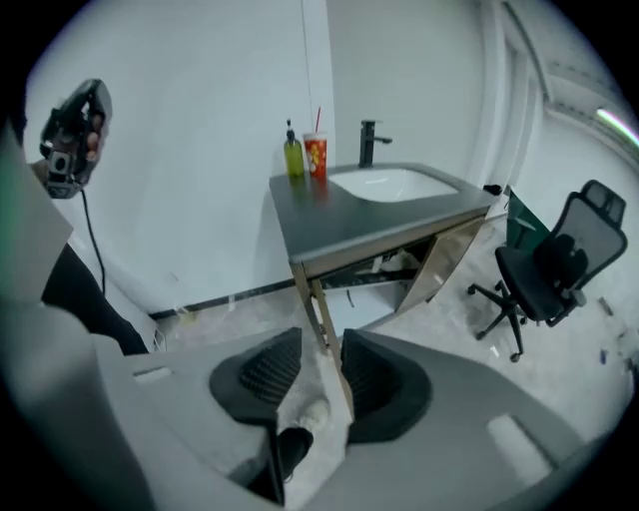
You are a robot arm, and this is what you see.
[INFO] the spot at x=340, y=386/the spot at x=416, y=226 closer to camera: spot at x=416, y=226
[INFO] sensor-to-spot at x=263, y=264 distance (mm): 842
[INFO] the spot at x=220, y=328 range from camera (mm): 826
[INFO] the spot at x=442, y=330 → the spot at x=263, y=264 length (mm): 1155
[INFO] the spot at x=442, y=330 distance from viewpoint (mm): 716
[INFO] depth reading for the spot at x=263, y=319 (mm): 877
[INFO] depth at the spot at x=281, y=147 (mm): 502
